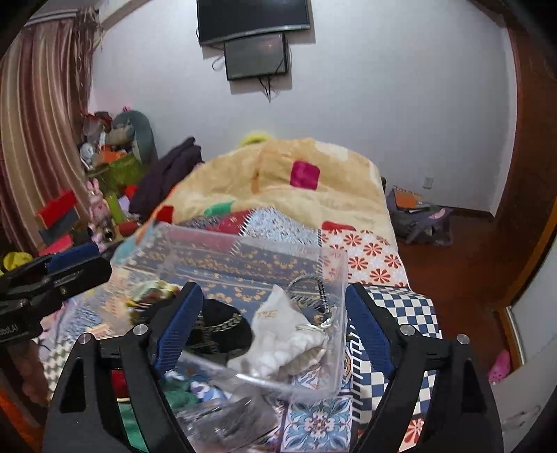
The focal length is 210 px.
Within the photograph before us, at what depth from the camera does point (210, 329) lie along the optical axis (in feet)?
0.474

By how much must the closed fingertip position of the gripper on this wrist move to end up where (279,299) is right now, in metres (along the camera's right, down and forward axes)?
(0.007, 0.041, 0.105)

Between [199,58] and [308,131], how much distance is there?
957 mm

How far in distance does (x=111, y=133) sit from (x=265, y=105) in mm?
1344

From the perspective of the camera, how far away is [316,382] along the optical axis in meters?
0.176

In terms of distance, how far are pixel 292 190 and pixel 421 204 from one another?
980 mm

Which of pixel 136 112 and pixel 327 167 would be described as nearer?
pixel 327 167

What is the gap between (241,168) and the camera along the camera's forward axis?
0.665 metres

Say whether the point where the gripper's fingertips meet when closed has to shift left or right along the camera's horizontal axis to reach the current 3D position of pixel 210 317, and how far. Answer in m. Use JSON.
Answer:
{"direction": "left", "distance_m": 0.047}

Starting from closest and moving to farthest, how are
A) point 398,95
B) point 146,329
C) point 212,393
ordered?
1. point 146,329
2. point 212,393
3. point 398,95

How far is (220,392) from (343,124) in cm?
145.6

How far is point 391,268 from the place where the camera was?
1.191 ft

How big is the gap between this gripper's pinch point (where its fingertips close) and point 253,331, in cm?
8.0

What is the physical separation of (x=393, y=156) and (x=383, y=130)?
203mm

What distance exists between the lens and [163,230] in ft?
0.922

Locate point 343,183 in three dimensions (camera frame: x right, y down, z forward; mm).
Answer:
(217, -145, 617)

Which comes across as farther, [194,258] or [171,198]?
[171,198]

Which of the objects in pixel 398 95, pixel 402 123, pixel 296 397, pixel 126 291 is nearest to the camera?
pixel 296 397

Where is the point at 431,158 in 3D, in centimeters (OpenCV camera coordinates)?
(115.4, -52.6, 117.8)

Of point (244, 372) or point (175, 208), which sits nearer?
point (244, 372)

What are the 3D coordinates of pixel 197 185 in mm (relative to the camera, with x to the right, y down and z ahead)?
(-261, -160, 713)

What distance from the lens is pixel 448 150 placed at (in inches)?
43.14

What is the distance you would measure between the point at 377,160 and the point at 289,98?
72.6 cm

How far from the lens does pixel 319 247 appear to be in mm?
241

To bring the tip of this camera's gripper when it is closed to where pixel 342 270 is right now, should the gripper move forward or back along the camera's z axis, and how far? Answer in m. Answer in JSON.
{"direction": "forward", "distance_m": 0.090}

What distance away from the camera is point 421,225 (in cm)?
104.2

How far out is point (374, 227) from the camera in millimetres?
502
